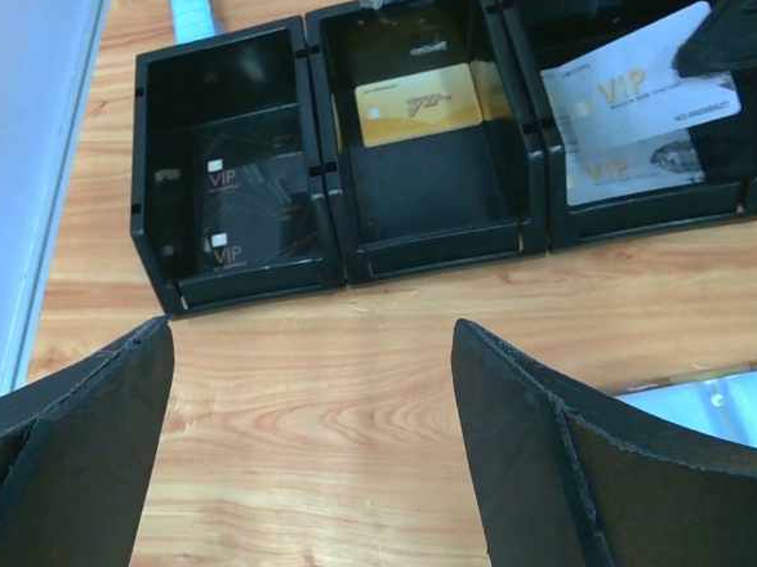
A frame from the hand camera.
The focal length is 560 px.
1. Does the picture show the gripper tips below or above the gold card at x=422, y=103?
below
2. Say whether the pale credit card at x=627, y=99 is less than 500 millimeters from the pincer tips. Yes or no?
yes
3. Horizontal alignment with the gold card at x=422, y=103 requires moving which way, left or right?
right
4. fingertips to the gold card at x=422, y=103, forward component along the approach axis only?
about 26.9 centimeters
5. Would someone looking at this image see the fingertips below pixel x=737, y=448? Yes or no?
no
